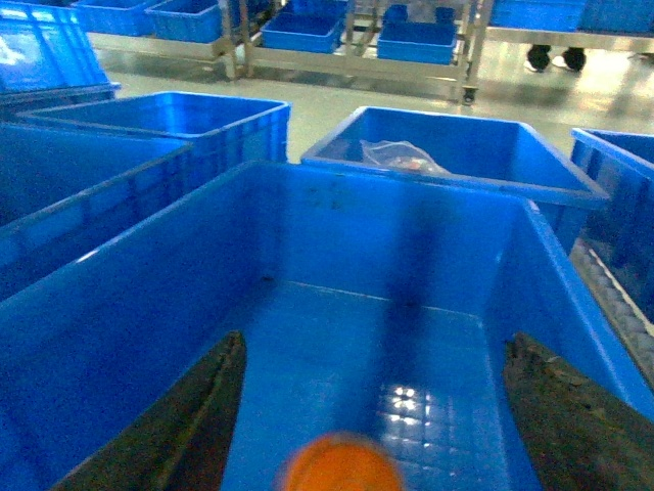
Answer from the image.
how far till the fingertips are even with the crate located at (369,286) Approximately 35.5 cm.
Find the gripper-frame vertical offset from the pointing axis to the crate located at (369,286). 22.5 cm down.
